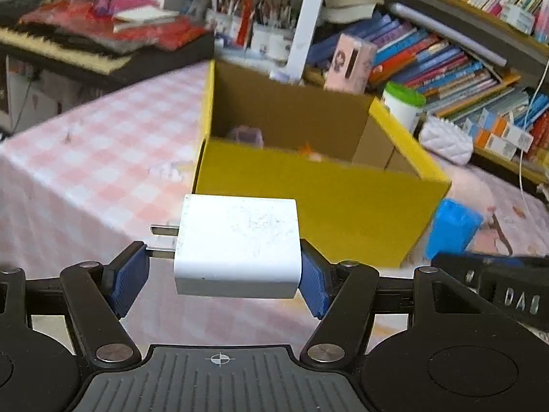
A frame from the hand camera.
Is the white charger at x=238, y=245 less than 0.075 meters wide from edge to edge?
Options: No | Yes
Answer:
Yes
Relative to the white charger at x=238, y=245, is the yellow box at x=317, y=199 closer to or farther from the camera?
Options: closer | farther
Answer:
farther
